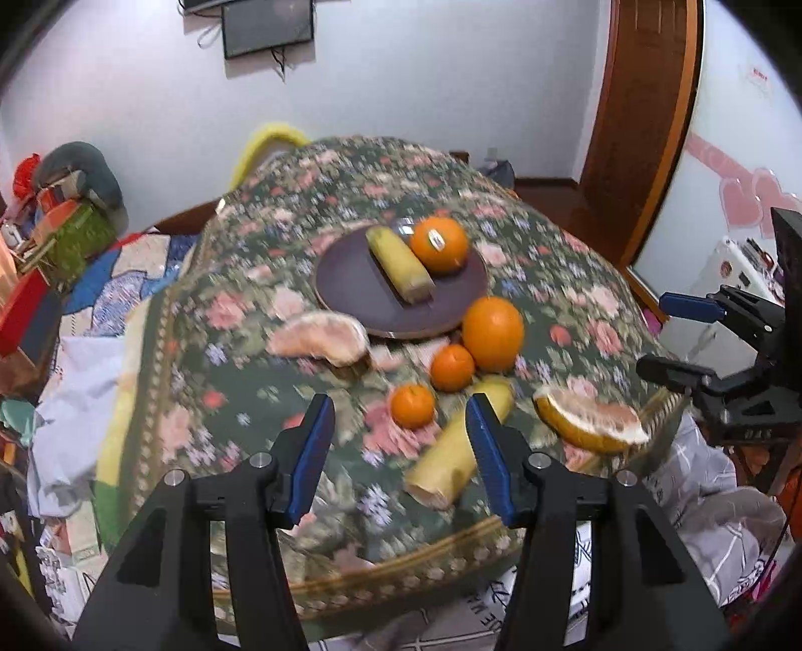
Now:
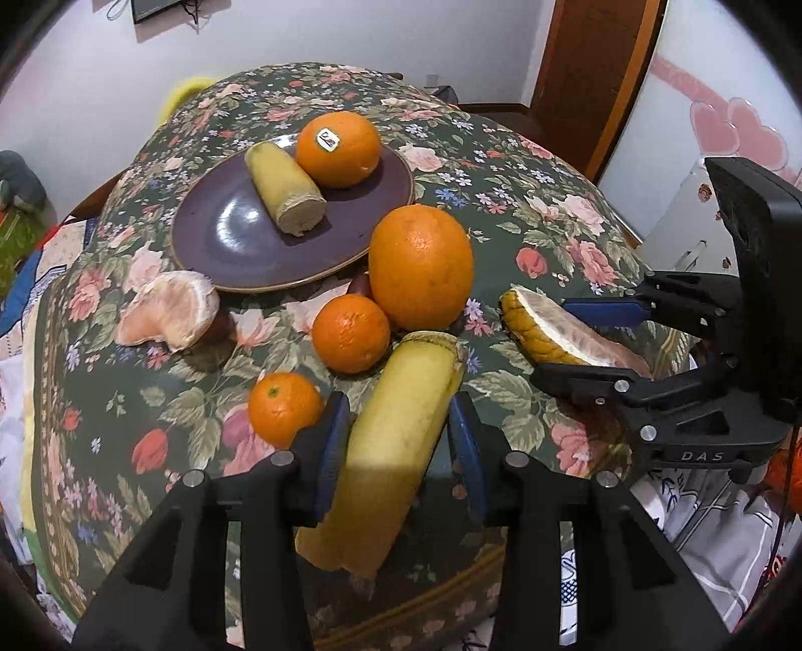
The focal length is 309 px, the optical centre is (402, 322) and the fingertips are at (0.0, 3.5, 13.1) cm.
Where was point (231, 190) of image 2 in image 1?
[356, 258]
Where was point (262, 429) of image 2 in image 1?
[406, 416]
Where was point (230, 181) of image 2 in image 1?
[355, 251]
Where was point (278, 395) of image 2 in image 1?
[417, 398]
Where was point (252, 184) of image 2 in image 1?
[373, 258]
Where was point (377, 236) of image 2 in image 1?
[470, 314]
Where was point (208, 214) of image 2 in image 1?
[341, 273]
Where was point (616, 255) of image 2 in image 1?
[625, 332]
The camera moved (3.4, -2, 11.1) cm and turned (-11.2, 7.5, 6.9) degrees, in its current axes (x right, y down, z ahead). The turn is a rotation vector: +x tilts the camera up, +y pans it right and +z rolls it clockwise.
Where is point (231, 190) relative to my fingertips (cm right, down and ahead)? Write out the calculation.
Match in image 1: (356, 258)
Lens distortion: too large to triangulate
Depth by eye ≈ 21.8 cm
Right of the camera ≈ -14.7 cm
Down from the camera ≈ -11.4 cm
Offset = (right, down, depth) - fingertips = (-14.7, -11.4, 21.8) - (0.0, 3.5, 13.1) = (-14.7, -14.9, 8.7) cm
Would the fingertips close on that exact spot? no
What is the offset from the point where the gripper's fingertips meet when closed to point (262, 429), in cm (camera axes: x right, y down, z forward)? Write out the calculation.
Match in image 1: (406, 416)
Lens distortion: too large to triangulate
Depth by eye ≈ 11.2 cm
Right of the camera ≈ -5.7 cm
Down from the camera ≈ 4.4 cm
Offset = (right, down, depth) - fingertips = (-5.7, 4.4, 11.2) - (0.0, 3.5, 13.1) = (-5.7, 0.9, -1.9) cm
Would the fingertips close on that exact spot? no
